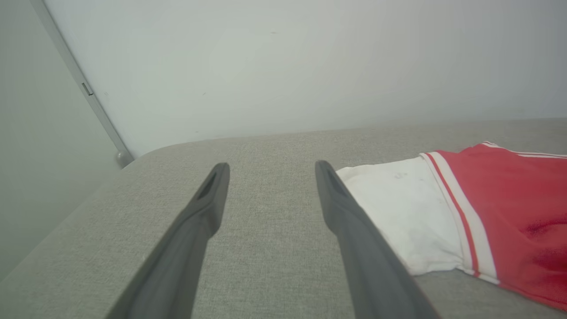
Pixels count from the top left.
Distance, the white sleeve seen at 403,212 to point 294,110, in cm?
40.8 centimeters
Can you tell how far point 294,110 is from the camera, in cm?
56.4 centimeters
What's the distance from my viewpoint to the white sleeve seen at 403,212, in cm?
19.8 centimeters
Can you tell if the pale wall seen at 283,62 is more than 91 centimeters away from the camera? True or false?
false
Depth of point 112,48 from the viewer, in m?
0.536 meters
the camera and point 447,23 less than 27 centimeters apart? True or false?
false
